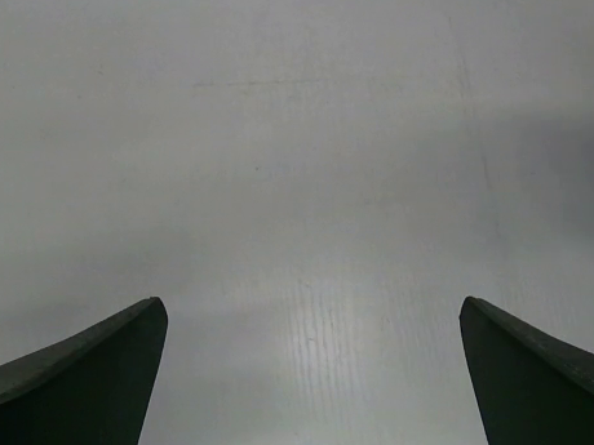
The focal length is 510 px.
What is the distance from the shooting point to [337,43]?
1.132 feet

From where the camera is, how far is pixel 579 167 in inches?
14.35

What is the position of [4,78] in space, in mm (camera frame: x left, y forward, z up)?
(167, 298, 82)

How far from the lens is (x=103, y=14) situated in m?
0.317

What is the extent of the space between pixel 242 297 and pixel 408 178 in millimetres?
134

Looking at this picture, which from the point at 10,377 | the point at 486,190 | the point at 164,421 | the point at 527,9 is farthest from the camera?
the point at 527,9

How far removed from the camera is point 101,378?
0.107 metres

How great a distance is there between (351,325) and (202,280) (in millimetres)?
95

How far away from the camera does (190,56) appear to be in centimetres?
32.3

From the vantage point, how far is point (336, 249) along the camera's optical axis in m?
0.316

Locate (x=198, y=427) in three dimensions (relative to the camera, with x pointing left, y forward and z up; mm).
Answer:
(55, 279, -115)

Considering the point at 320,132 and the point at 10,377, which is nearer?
the point at 10,377

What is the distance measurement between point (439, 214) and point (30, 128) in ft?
0.834

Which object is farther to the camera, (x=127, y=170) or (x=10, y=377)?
(x=127, y=170)

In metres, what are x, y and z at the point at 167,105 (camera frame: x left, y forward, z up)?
(0.078, 0.314, 0.071)

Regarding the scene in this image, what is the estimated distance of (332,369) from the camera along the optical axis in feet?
0.986

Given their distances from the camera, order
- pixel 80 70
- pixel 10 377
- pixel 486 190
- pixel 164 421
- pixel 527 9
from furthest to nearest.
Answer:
pixel 527 9 → pixel 486 190 → pixel 80 70 → pixel 164 421 → pixel 10 377

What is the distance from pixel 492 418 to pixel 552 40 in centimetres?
35.2

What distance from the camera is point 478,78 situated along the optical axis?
1.188ft

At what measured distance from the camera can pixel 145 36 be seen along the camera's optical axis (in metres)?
0.320

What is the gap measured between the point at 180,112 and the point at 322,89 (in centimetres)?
9.2

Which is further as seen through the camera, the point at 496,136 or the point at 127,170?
the point at 496,136

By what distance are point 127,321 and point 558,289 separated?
312 millimetres
